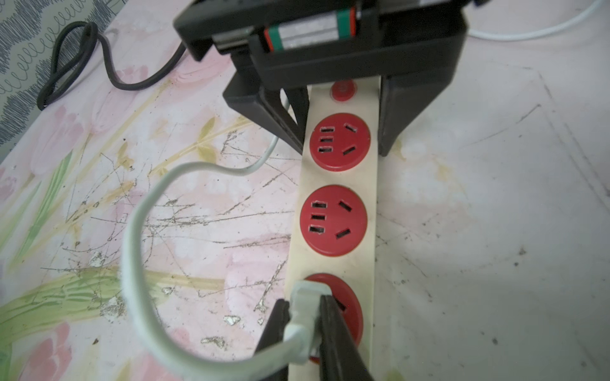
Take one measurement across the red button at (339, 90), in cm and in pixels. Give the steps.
True span ≈ 1.7 cm
Edges: (331, 92), (356, 89)
Apparent span = sqrt((356 - 331)^2 + (92 - 89)^2) = 25 px
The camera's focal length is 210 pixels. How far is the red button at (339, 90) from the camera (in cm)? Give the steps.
Depth = focal length * true span / apparent span = 210 * 1.7 / 25 = 14.3 cm
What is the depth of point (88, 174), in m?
0.258
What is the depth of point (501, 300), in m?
0.112
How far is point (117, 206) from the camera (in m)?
0.226
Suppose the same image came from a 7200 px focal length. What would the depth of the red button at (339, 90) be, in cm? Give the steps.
Depth = focal length * true span / apparent span = 7200 * 1.7 / 25 = 489.6 cm
